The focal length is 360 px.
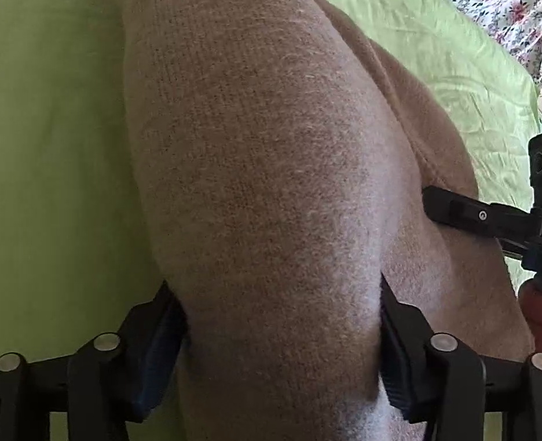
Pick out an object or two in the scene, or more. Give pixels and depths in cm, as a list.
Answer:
- beige knitted garment (237,115): 9.1 cm

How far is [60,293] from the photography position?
114 millimetres

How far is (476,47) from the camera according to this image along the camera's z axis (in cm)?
57.4

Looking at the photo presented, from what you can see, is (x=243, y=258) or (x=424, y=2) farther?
(x=424, y=2)

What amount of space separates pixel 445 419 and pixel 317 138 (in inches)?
2.91

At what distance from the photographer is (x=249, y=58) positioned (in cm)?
9.2

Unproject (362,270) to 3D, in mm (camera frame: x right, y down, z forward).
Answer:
(24, 14, 93)

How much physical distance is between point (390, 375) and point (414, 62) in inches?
17.52

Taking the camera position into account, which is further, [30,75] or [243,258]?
[30,75]

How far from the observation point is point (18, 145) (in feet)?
0.40

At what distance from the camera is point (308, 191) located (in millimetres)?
89

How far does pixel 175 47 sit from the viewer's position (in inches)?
3.80

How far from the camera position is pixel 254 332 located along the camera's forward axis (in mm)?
86

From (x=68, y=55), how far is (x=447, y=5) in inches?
25.63

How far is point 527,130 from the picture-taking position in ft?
2.15

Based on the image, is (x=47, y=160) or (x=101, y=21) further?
(x=101, y=21)

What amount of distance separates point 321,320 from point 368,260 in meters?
0.02

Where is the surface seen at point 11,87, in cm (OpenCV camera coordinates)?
(-12.2, -5.8, 12.6)
